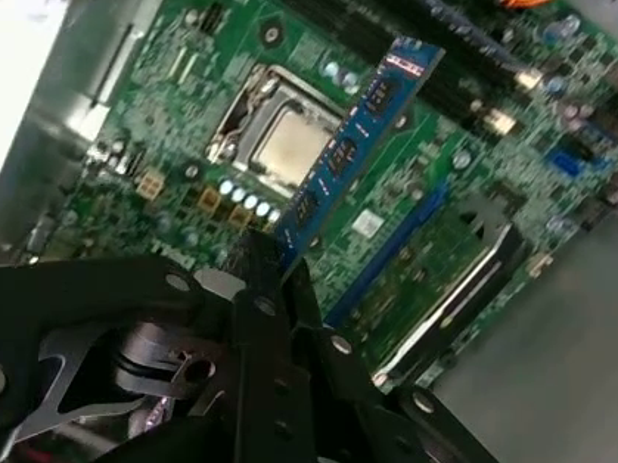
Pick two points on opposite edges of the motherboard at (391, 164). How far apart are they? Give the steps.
Physical size: about 25.3 cm
Edges: (125, 69), (579, 232)
Size in pixels = sqrt((579 - 125)^2 + (232 - 69)^2) = 482 px
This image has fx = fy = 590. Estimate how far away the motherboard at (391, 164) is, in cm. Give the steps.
Depth = focal length * physical size / size in pixels = 590 * 25.3 / 482 = 31.0 cm
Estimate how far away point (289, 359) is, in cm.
11.2
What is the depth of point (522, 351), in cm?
31.7
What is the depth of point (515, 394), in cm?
30.9
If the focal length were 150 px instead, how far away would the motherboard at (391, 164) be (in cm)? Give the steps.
Depth = focal length * physical size / size in pixels = 150 * 25.3 / 482 = 7.9 cm
